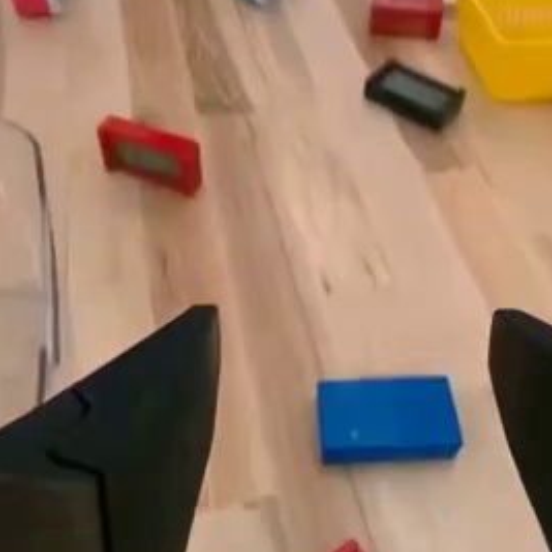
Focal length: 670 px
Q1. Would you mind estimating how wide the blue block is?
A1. about 0.038 m

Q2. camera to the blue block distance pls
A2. about 0.301 m

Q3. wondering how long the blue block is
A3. about 0.062 m

